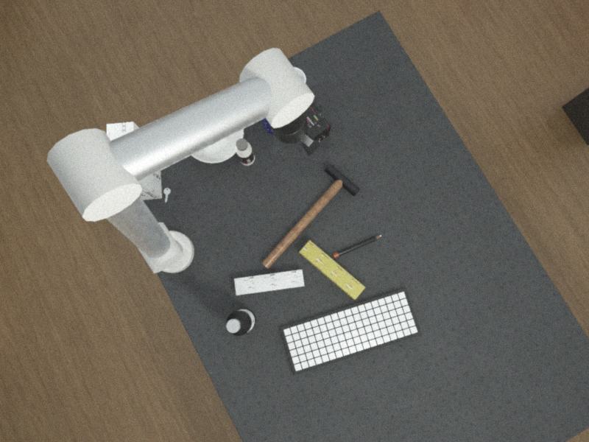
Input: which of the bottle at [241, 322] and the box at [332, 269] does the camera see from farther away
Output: the box
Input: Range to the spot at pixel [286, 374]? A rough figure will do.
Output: 125 centimeters
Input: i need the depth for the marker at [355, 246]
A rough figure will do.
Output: 129 centimeters
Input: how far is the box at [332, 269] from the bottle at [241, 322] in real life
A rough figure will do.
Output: 30 centimeters
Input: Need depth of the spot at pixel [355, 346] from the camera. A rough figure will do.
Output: 125 centimeters
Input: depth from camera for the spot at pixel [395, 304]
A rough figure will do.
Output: 126 centimeters
